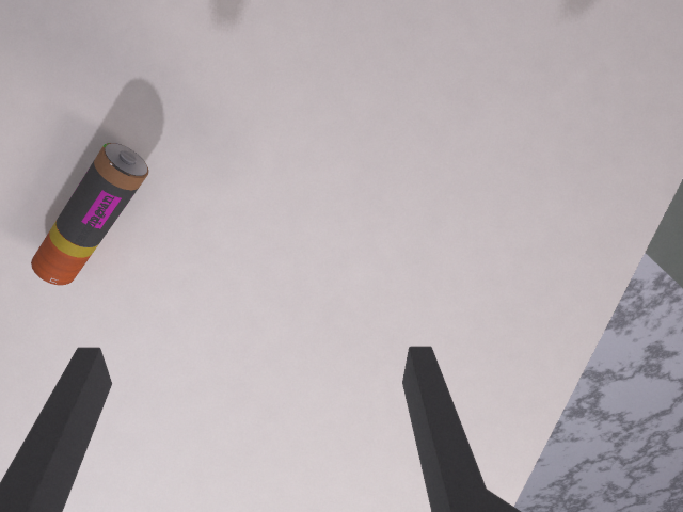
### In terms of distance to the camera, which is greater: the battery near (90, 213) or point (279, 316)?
Point (279, 316).

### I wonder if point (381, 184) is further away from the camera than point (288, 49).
Yes.

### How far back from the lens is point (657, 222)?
0.176 m.

